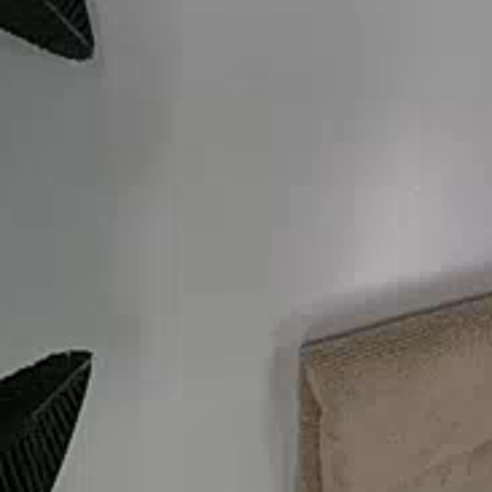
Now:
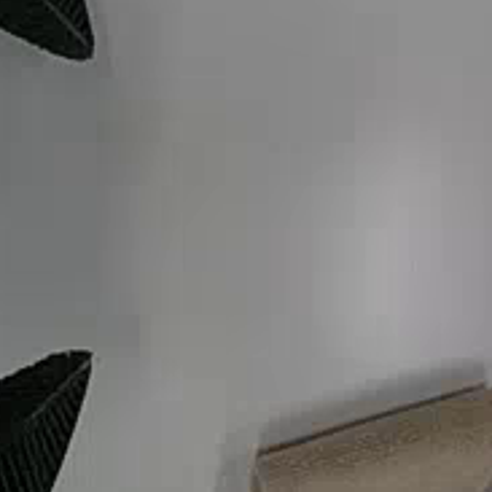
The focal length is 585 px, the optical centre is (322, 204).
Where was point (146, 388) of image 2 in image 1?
[209, 405]
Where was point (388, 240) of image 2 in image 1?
[441, 274]
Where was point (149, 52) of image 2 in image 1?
[245, 103]
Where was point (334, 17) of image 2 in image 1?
[414, 71]
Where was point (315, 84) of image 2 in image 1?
[391, 132]
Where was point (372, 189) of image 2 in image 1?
[432, 228]
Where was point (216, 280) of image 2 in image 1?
[282, 309]
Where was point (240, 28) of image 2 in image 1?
[329, 81]
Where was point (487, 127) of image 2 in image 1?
out of view
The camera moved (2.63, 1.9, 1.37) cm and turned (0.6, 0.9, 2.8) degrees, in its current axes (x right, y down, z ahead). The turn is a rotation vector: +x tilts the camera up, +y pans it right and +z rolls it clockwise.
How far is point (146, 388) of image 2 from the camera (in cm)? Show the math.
In image 1: (209, 405)
Lens distortion: small
With the camera's turn undone = (209, 405) rotated by (-0.6, -0.9, -2.8) degrees = (209, 418)
Parallax in x = 209 - 146 = 63 px
Pixels from centre = 209 - 322 = -113 px
Depth = (focal length * move right - pixels from centre * move ahead) / parallax = (585 * 2.63 - (-113) * 1.37) / 63 = (1538.55 - (-154.81)) / 63 = 1693.36 / 63 = 26.9 cm
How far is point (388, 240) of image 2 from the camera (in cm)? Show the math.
In image 1: (441, 274)
Lens distortion: small
With the camera's turn undone = (441, 274) rotated by (-0.6, -0.9, -2.8) degrees = (435, 274)
Parallax in x = 435 - 388 = 47 px
Pixels from centre = 435 - 322 = 113 px
Depth = (focal length * move right - pixels from centre * move ahead) / parallax = (585 * 2.63 - 113 * 1.37) / 47 = (1538.55 - 154.81) / 47 = 1383.74 / 47 = 29.4 cm
